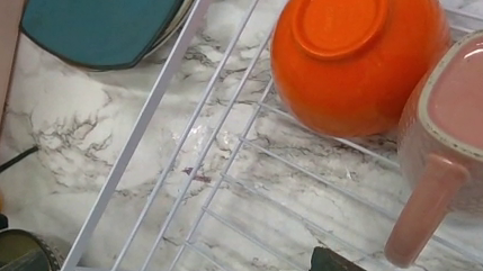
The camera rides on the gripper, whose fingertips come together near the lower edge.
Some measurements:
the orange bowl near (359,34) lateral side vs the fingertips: right
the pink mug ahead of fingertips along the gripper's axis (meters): 0.048
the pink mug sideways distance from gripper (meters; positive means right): 0.113
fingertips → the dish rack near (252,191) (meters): 0.201
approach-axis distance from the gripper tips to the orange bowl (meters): 0.140
